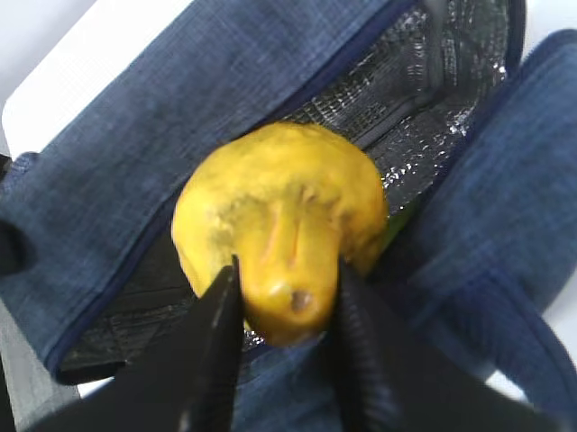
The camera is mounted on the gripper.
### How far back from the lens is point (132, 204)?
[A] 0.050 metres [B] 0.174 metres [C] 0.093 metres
B

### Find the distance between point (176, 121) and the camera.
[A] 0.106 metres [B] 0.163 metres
B

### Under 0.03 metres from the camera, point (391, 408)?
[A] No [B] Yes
A

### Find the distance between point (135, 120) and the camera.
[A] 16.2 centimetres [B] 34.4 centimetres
A

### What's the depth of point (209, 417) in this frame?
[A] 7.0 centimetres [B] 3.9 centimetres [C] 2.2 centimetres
A

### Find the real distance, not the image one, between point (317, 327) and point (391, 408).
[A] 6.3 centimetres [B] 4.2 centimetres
B

